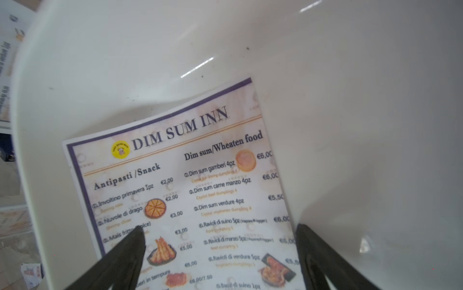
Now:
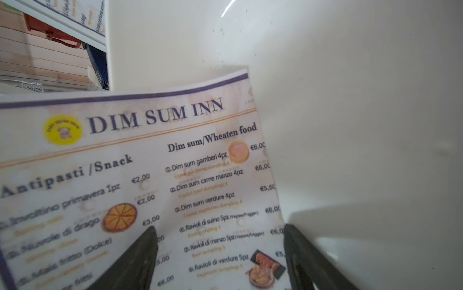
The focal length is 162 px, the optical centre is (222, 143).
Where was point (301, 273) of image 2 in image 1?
on the gripper
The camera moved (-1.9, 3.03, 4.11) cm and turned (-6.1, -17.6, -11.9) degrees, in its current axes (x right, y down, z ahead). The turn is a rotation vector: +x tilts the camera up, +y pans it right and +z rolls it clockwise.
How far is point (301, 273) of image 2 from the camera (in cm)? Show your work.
In image 1: it moves with the camera, so can't triangulate
Depth ≈ 8.1 cm
